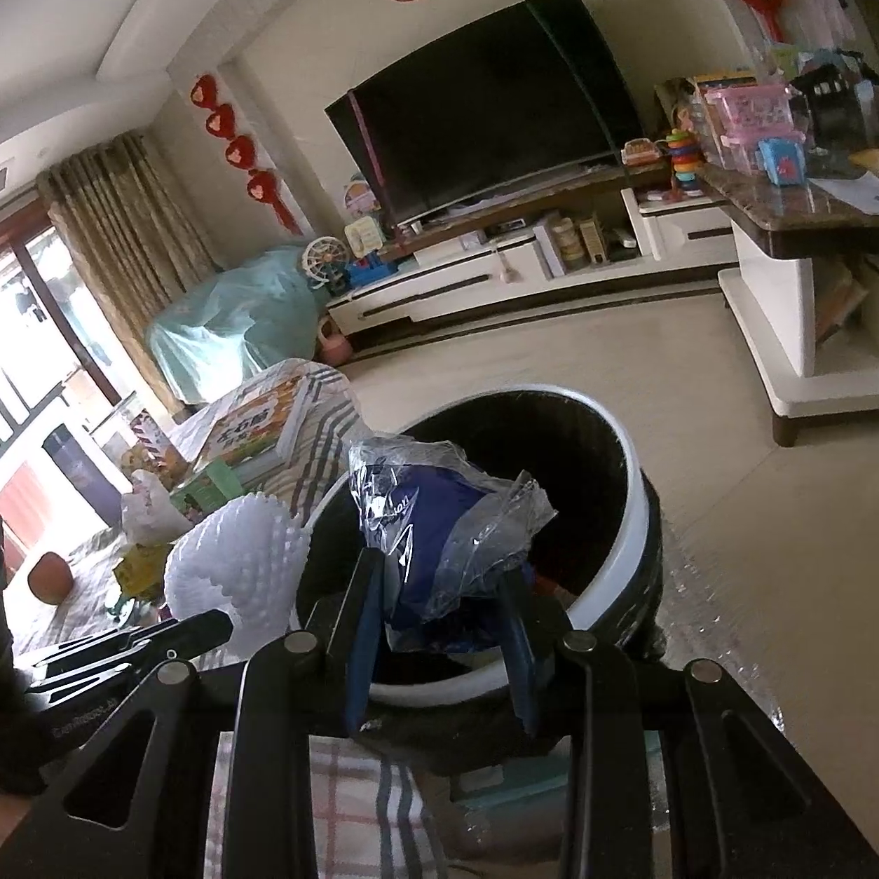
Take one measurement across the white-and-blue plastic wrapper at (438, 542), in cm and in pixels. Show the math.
Real size: about 4.6 cm
Edge pixels: (367, 545), (532, 539)
Size in the image = sqrt((532 - 367)^2 + (545 - 539)^2) = 165 px
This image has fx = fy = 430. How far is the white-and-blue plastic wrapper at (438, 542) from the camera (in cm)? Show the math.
Depth = focal length * real size / size in the image = 430 * 4.6 / 165 = 12.0 cm
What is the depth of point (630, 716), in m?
0.055
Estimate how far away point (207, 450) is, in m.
0.471
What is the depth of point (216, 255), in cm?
231.9
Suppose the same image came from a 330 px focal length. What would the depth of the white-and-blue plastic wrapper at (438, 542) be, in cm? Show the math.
Depth = focal length * real size / size in the image = 330 * 4.6 / 165 = 9.2 cm
